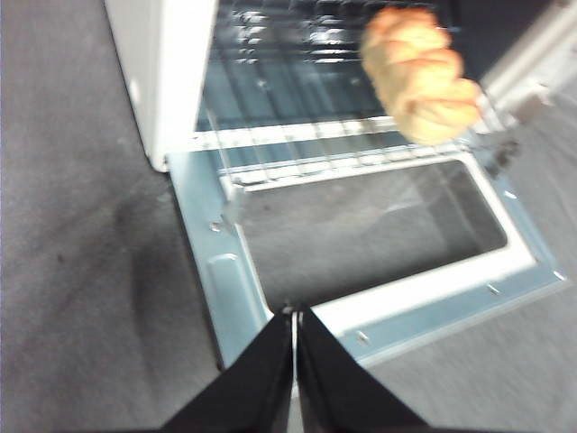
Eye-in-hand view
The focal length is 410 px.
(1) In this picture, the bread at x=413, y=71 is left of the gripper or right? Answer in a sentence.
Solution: I'd say right.
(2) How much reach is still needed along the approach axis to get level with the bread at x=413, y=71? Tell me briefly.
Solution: Looks like 183 millimetres.
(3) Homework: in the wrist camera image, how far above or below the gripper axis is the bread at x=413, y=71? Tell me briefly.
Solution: A correction of 66 millimetres up.
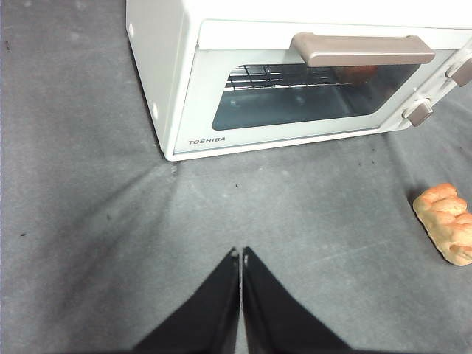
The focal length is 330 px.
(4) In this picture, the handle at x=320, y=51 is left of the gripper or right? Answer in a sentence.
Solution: I'd say right.
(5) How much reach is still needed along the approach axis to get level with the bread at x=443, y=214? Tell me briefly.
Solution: Looks like 264 millimetres.
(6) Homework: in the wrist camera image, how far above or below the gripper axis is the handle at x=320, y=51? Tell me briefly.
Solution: A correction of 72 millimetres up.
